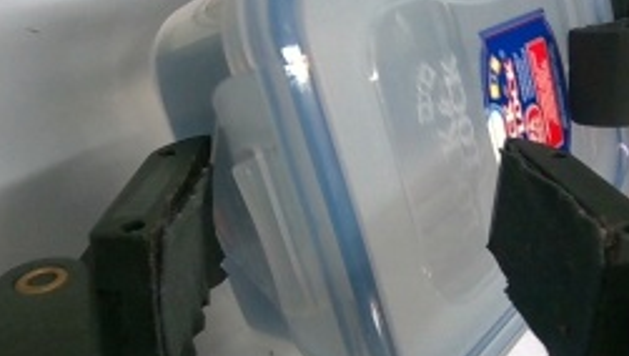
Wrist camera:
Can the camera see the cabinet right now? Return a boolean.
false

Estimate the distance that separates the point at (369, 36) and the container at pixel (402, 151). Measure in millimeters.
18 mm

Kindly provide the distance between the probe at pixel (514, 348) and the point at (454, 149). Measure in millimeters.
probe not found

